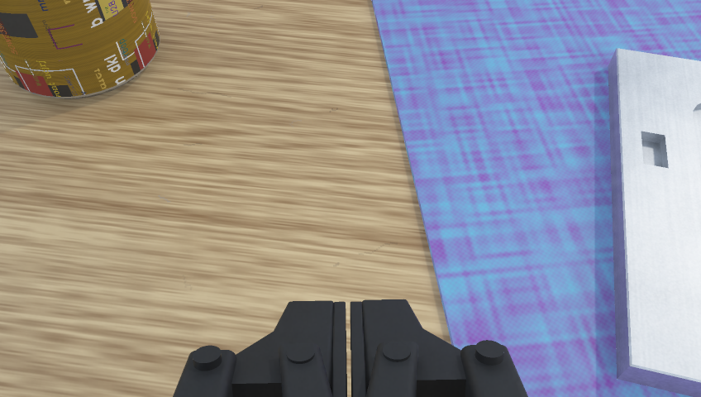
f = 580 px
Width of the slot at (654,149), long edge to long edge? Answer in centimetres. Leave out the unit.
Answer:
0.9
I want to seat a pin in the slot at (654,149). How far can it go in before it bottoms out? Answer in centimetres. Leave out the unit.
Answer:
0.5
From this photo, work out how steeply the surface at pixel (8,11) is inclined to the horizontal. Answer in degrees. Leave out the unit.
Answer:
90
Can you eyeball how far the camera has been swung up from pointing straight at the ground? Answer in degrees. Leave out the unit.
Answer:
38
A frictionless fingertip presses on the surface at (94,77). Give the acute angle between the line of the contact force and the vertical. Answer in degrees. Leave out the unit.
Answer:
90
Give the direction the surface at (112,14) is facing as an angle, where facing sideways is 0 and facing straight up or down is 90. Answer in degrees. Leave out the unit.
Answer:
0
